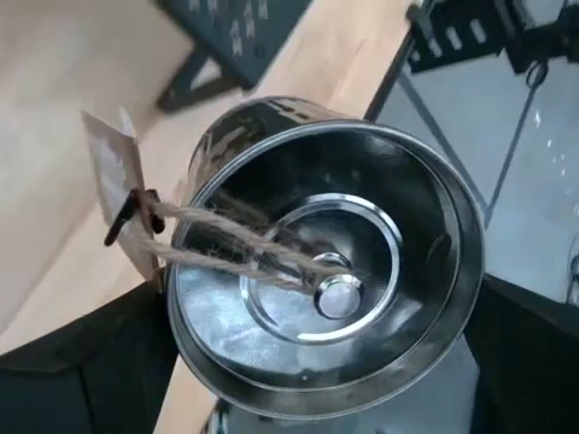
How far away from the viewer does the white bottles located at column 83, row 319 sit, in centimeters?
I can't tell, because I don't see any white bottles.
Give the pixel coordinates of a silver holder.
column 322, row 261
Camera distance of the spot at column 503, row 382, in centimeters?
8.5 cm
